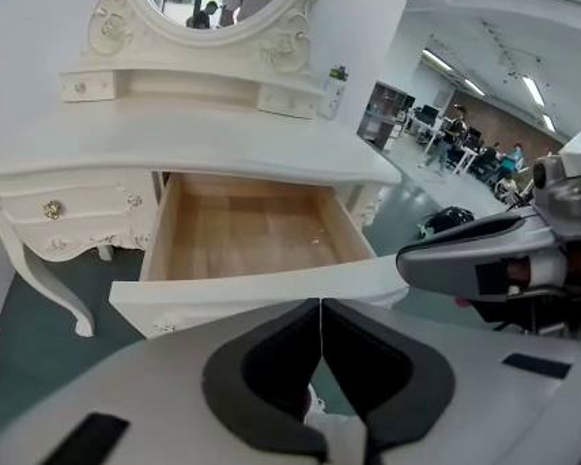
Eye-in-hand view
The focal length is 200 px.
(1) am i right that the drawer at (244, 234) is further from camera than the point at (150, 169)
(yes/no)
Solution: Yes.
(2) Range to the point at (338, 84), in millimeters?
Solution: Looks like 520 millimeters.
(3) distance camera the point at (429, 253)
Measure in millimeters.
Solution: Depth: 111 millimeters.
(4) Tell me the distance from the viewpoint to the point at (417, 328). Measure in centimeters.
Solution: It's 6.4 centimeters away.
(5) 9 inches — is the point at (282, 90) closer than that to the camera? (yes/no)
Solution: No.
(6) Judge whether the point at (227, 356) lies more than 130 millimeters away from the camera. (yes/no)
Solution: No.
